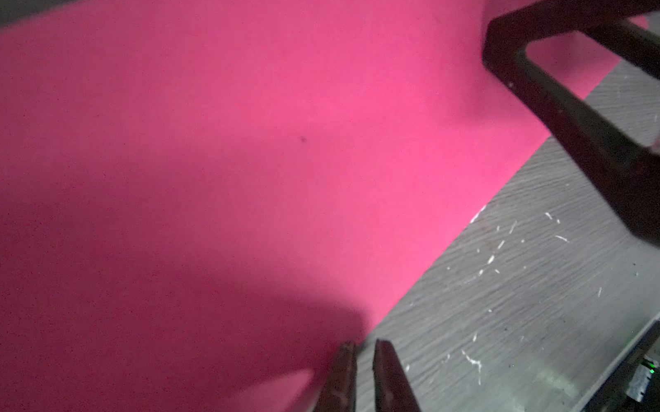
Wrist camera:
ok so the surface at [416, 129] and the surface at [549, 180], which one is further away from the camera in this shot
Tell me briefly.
The surface at [549, 180], it's more distant.
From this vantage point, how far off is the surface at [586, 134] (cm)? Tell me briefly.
Close to 6.9 cm.
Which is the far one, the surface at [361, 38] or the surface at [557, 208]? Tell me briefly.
The surface at [557, 208] lies farther out.
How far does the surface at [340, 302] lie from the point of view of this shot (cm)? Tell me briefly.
Roughly 9.1 cm from the viewpoint.
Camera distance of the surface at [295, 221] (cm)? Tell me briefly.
Estimated at 7.8 cm.
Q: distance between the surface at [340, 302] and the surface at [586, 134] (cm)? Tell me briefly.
Close to 8.5 cm.
